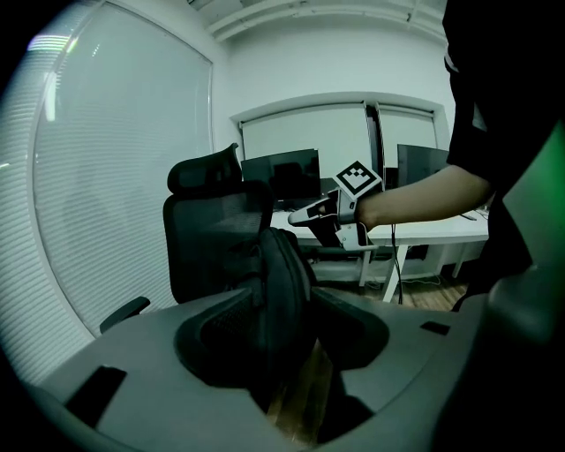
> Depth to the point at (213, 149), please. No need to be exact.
Depth: 42 in.
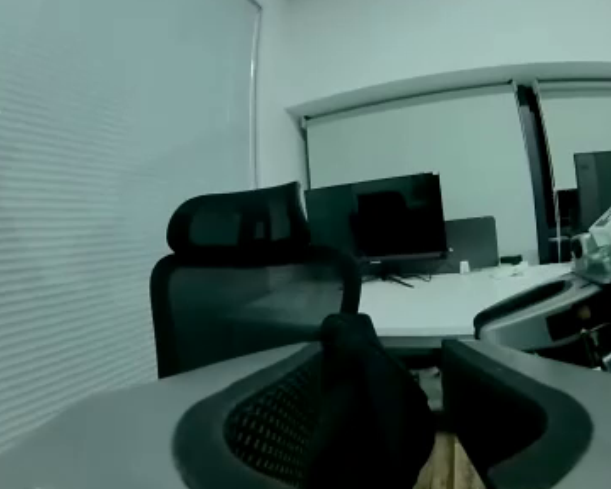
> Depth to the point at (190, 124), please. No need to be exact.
Depth: 40 in.
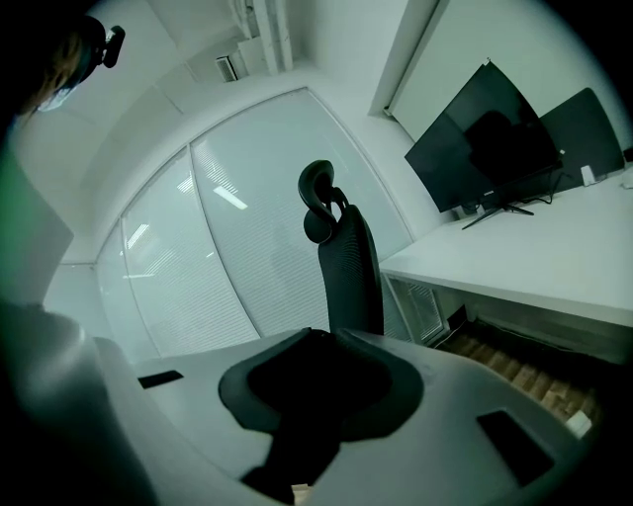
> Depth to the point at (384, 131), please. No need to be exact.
Depth: 38 in.
